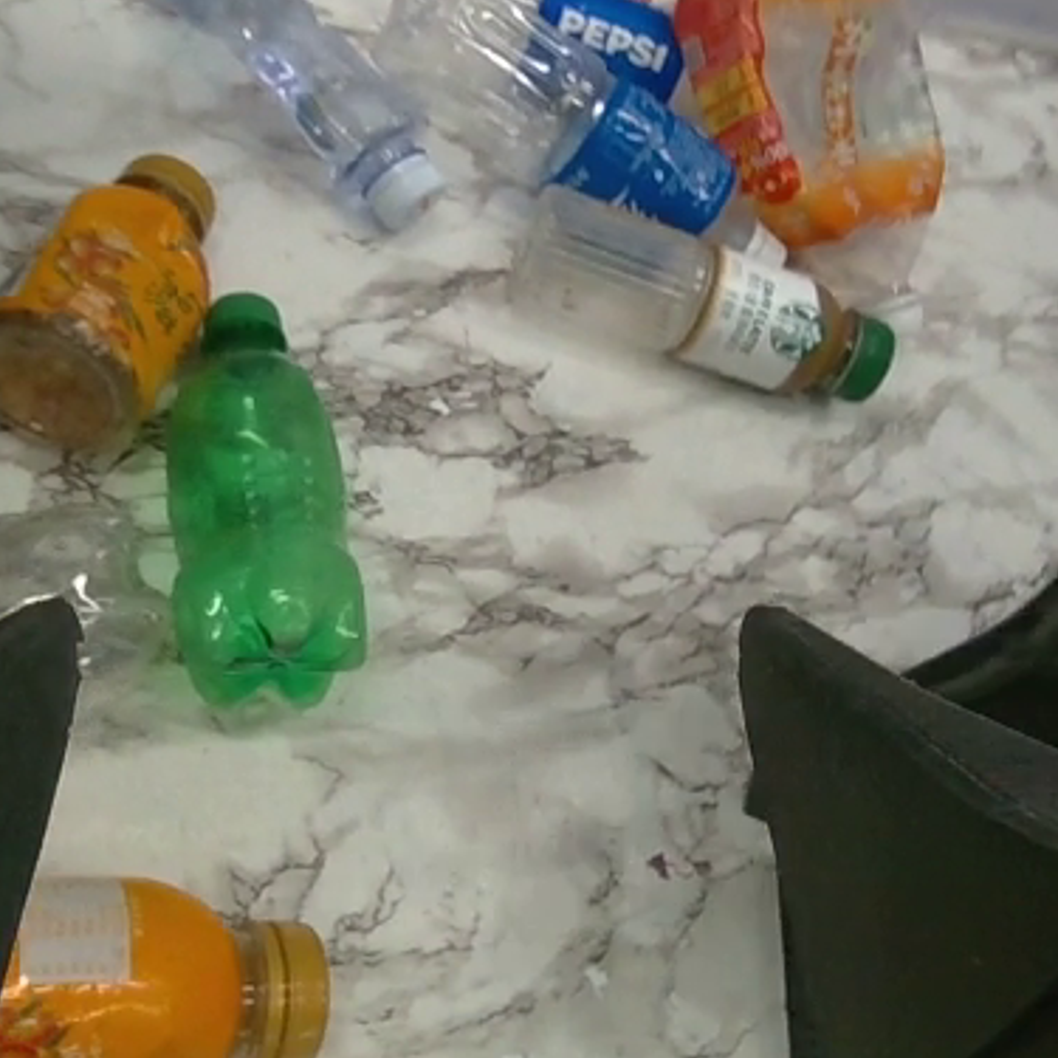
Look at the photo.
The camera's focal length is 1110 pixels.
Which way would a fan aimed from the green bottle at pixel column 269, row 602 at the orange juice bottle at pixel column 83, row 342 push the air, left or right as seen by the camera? Left
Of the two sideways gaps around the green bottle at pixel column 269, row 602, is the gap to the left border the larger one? No
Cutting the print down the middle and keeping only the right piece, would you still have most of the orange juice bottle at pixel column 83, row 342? No
